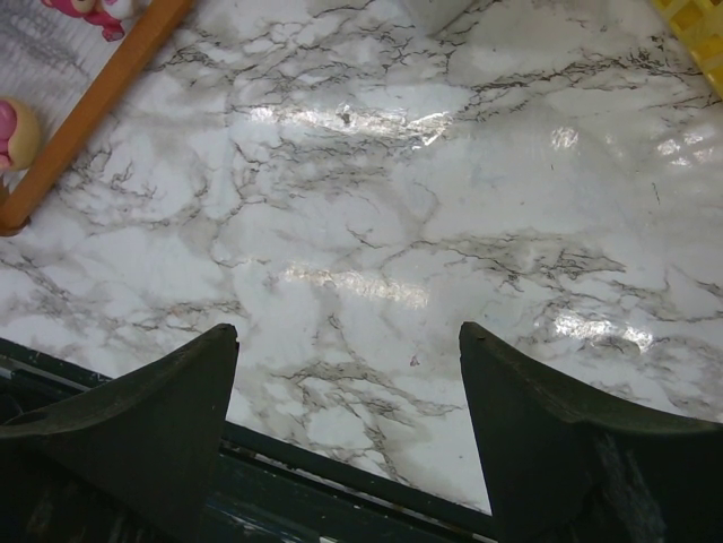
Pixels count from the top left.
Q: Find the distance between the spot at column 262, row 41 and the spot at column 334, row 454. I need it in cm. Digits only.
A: 33.0
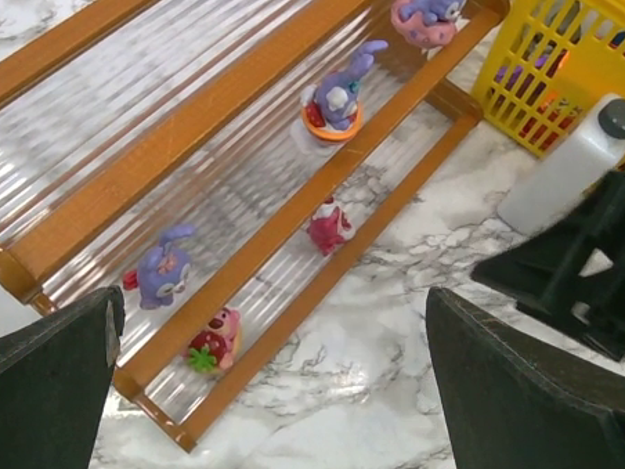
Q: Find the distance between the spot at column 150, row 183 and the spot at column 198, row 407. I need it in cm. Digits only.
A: 27.1
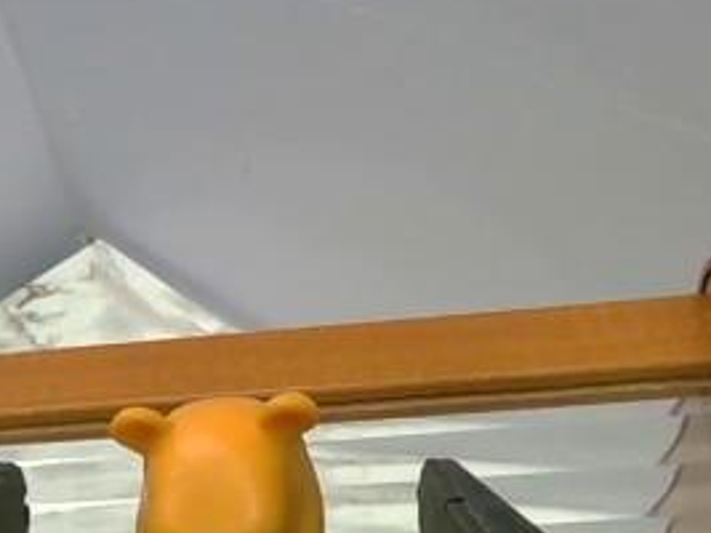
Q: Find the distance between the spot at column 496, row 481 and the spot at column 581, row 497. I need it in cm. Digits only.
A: 1.5
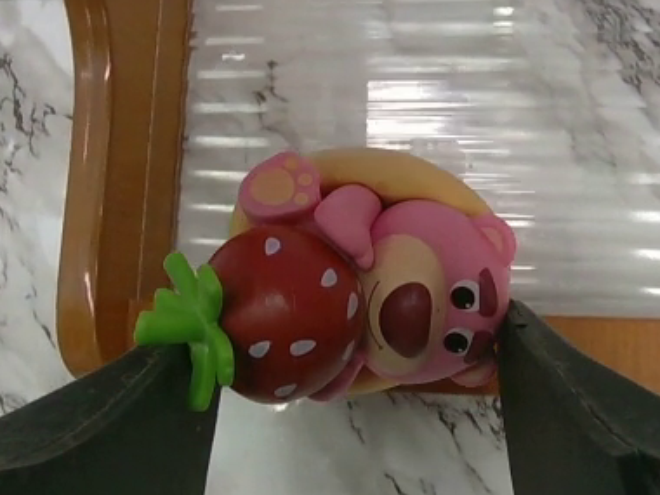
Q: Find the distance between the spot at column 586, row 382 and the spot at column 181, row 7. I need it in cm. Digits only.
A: 16.7
